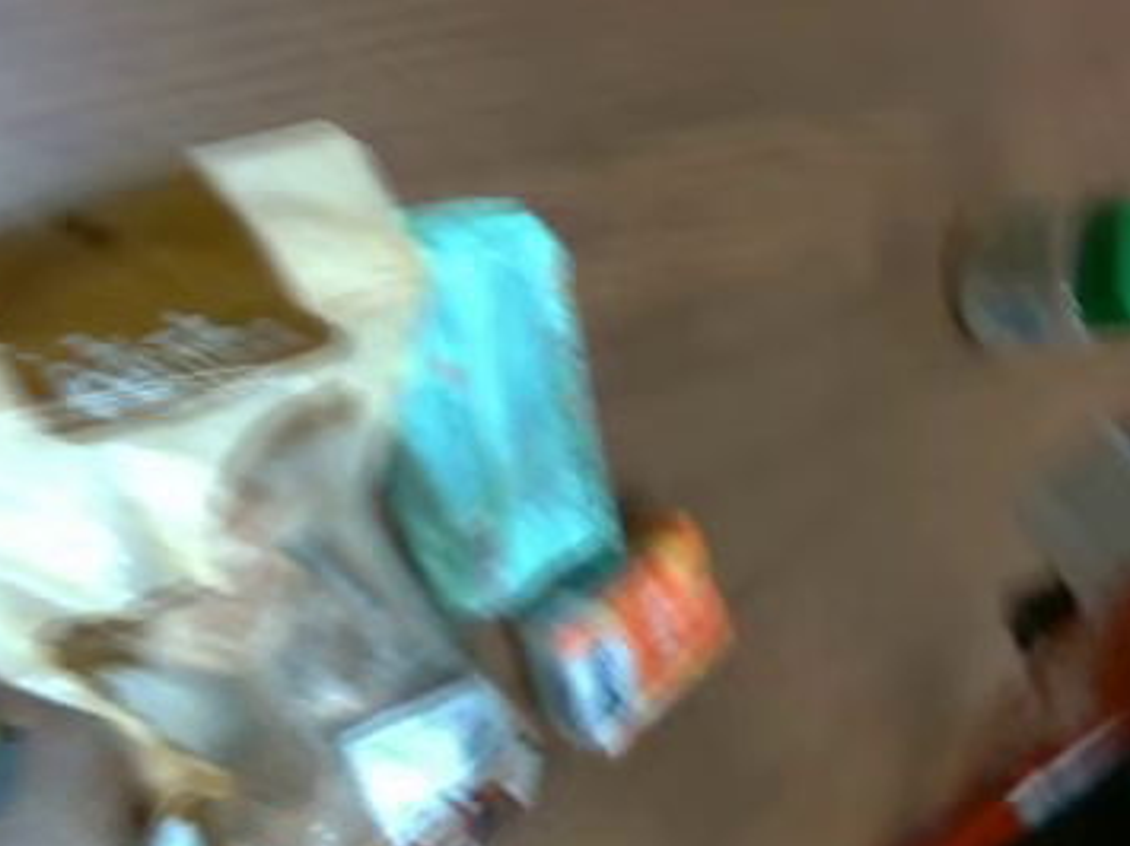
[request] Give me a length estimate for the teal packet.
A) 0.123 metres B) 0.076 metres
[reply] A)
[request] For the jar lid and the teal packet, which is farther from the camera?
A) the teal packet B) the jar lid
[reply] B)
